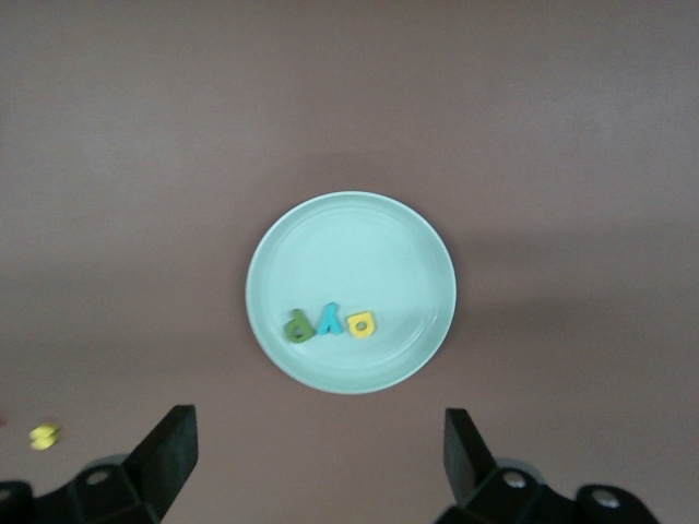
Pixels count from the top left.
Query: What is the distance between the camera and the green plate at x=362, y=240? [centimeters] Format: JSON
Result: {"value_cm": 40.7}
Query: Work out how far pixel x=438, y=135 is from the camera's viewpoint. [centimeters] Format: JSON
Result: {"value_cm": 39.5}
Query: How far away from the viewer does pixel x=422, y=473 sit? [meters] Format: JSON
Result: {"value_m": 0.464}
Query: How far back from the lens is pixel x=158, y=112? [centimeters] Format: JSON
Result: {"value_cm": 39.1}
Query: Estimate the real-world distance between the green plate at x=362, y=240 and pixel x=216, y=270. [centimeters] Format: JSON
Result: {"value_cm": 14.8}
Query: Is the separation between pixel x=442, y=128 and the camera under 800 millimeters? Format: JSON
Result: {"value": true}
